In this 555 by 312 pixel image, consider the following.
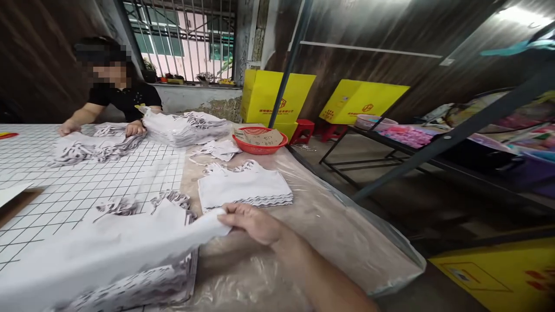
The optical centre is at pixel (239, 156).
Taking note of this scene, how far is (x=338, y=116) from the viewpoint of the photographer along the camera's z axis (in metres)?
2.036

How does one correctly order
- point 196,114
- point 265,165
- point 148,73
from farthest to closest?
point 148,73, point 196,114, point 265,165

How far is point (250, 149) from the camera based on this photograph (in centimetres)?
77.0

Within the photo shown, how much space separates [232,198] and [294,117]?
1.719 meters

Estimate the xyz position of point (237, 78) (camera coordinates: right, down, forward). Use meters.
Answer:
(-0.034, -1.429, 1.906)

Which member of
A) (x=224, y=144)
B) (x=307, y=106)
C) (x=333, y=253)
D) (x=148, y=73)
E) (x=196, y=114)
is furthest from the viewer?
(x=307, y=106)

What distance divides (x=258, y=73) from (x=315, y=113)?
1.486 meters

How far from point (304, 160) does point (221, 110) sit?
5.342ft

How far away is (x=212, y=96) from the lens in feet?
6.092

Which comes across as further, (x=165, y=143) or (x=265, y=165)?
(x=165, y=143)

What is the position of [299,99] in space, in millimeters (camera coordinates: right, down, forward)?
(691, -876, 1603)

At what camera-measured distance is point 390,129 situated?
1.265 meters

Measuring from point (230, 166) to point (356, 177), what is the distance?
1.528m

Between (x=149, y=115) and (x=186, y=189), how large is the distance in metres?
0.509

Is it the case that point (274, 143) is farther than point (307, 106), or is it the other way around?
point (307, 106)

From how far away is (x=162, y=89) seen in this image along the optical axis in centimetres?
176.4

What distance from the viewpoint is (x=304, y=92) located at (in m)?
1.551

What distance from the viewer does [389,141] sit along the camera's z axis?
45.40 inches

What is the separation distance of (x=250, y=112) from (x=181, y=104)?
0.971m

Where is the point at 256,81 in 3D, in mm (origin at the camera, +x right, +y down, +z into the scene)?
(165, -978, 1351)

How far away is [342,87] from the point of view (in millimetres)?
1799

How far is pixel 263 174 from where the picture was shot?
1.686 ft

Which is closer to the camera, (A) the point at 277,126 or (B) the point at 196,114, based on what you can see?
(B) the point at 196,114
